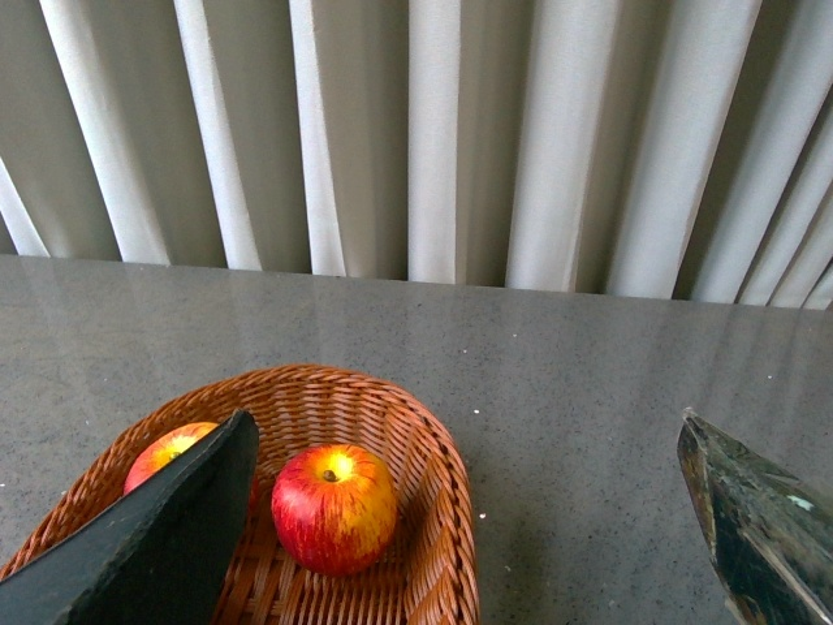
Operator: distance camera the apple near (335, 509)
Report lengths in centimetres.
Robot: 28 cm.
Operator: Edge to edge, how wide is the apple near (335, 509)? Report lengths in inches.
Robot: 3 in.
